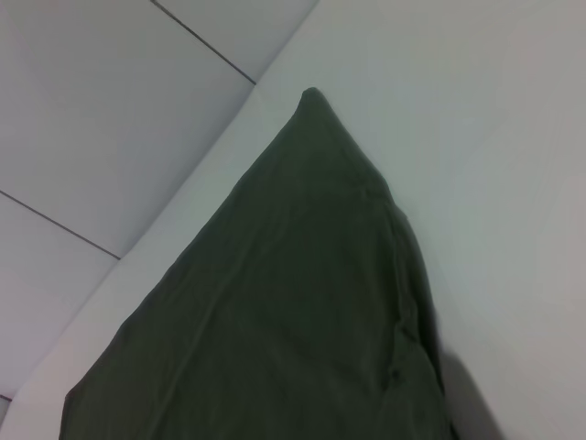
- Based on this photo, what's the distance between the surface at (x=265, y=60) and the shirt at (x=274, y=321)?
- The direct distance between the surface at (x=265, y=60) and the shirt at (x=274, y=321) works out to 54.7 cm.
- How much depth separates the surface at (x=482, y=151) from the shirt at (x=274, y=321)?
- Along the optical axis, the shirt at (x=274, y=321) is offset behind the surface at (x=482, y=151) by 8.5 cm.
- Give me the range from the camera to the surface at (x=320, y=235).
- The surface at (x=320, y=235) sits 42.4 cm from the camera.
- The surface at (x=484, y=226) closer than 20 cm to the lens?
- No.
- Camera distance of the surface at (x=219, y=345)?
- The camera's distance to the surface at (x=219, y=345) comes out to 46.7 cm.
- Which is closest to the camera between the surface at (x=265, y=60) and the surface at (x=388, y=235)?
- Looking at the surface at (x=265, y=60) and the surface at (x=388, y=235), what sits nearer the lens is the surface at (x=388, y=235).
